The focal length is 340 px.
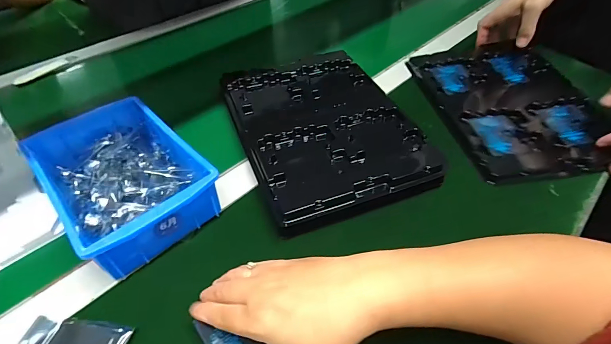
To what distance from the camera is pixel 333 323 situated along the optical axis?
218mm

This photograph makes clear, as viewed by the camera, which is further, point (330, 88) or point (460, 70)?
point (460, 70)

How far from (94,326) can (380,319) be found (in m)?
0.245

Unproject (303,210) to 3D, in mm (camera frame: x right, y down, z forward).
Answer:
(-2, 39, 342)

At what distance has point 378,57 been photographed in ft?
4.204

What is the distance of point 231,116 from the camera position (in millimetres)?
491

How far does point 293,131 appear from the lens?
1.395 ft

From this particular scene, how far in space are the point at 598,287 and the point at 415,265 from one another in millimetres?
124

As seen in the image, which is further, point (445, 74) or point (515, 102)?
point (515, 102)

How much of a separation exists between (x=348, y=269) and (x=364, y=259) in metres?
0.014

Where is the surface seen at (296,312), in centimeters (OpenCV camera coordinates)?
(-0.6, 9.4, 22.5)

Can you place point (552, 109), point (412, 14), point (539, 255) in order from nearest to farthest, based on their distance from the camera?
point (539, 255)
point (552, 109)
point (412, 14)

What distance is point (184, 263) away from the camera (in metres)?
0.368

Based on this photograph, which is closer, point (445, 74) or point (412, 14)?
point (445, 74)

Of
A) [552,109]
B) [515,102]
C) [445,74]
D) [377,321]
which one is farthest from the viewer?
[515,102]

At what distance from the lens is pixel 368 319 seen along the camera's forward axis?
0.218 metres

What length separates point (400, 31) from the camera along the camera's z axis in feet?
4.005

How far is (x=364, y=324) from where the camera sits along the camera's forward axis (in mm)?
218

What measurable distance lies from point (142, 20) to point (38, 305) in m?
0.592

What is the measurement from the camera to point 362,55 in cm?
129.2

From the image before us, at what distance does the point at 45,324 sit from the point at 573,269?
42.3 centimetres

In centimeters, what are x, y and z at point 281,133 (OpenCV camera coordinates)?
(-3.0, -4.8, 41.8)
